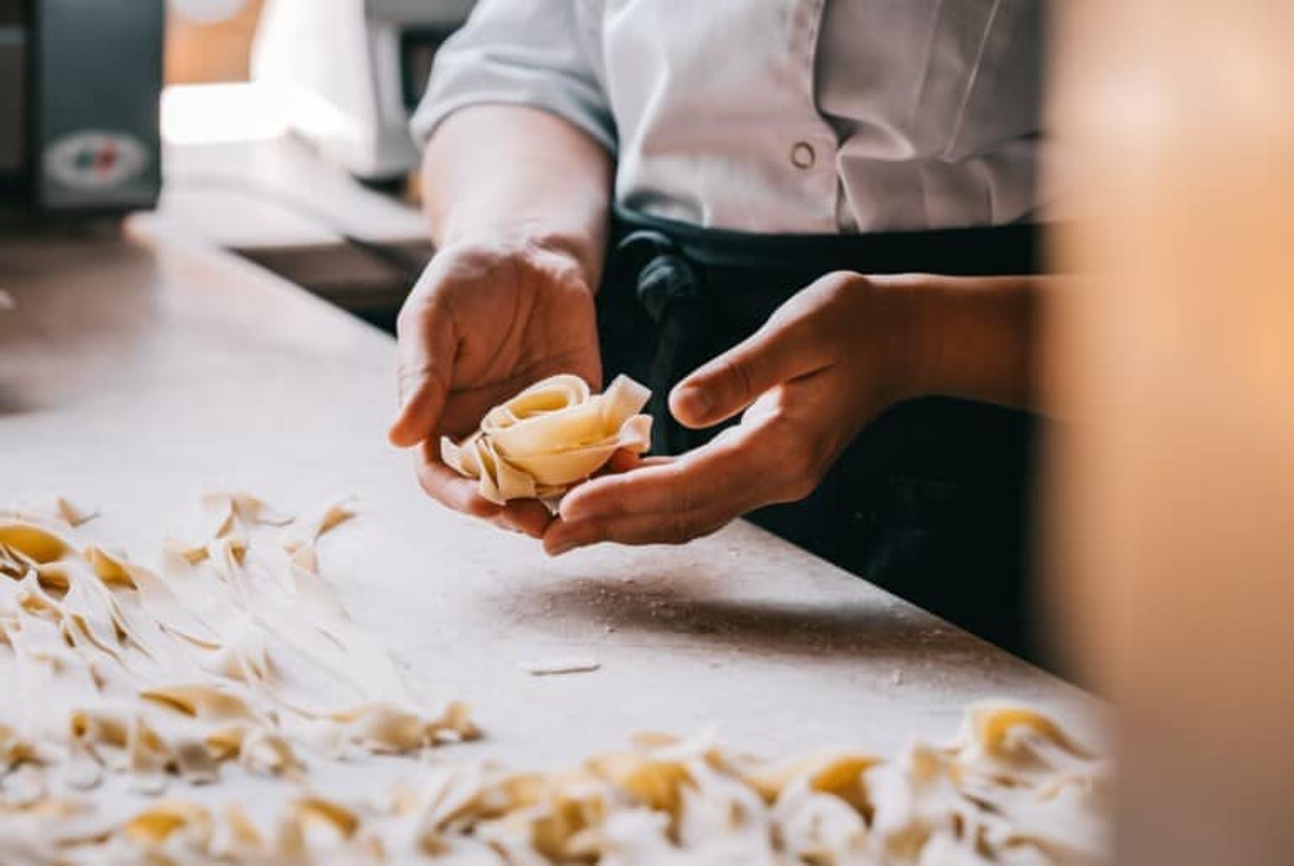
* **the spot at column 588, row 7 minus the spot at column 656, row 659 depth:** 40.4 cm.
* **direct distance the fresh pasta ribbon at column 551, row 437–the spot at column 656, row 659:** 12.7 cm.
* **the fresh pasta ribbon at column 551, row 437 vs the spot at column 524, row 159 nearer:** The fresh pasta ribbon at column 551, row 437.
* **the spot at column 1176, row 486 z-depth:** 63.7 cm.
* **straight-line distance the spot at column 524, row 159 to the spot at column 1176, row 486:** 80.7 cm.
